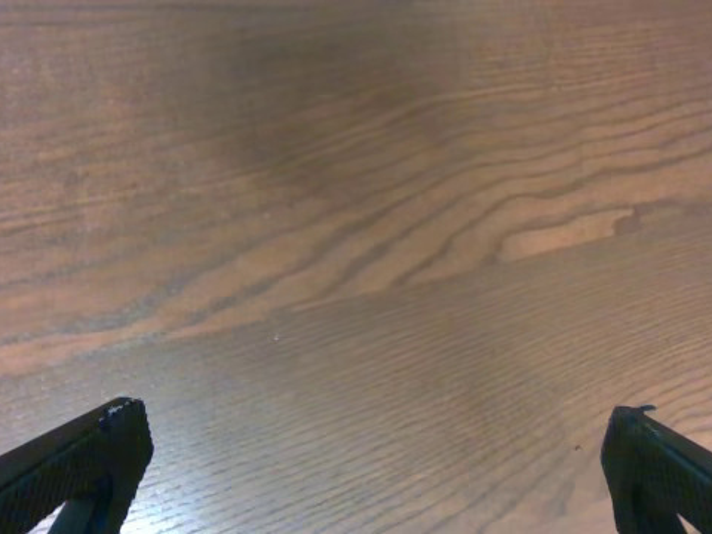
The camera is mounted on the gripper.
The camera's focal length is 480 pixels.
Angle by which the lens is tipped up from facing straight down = 14°
